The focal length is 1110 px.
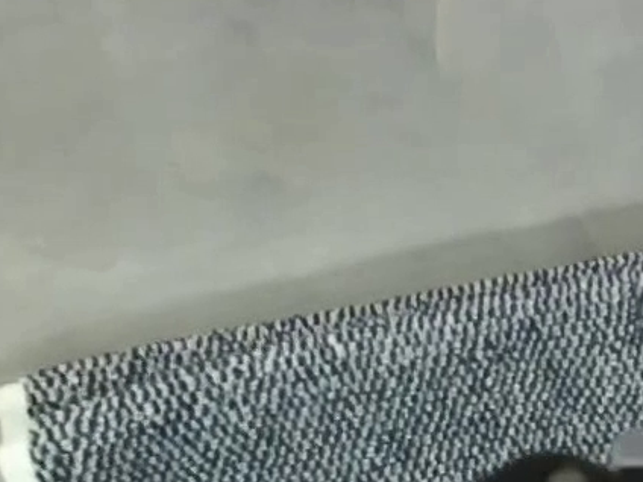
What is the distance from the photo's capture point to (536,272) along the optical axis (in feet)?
1.032

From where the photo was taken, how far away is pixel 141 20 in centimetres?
29.9

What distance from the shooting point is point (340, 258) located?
311 millimetres

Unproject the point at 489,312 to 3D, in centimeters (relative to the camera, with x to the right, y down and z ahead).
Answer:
(4.6, 2.0, 30.3)

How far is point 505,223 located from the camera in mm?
313

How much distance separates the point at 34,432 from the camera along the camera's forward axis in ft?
0.970

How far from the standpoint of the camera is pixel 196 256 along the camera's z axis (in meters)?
0.309

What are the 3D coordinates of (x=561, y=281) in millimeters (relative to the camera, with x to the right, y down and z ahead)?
(67, 11, 306)

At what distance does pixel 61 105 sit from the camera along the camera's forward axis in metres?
0.301

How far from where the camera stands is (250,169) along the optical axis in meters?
0.306

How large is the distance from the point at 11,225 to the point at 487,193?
12.3 cm

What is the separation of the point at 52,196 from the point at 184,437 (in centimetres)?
7.0

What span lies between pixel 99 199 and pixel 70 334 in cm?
3.7

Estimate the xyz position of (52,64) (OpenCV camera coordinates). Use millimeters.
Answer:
(-65, -44, 300)

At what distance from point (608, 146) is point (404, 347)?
0.272ft

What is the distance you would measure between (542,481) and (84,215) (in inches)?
8.21

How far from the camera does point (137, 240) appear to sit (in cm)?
30.7

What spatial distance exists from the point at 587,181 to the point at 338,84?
0.246ft
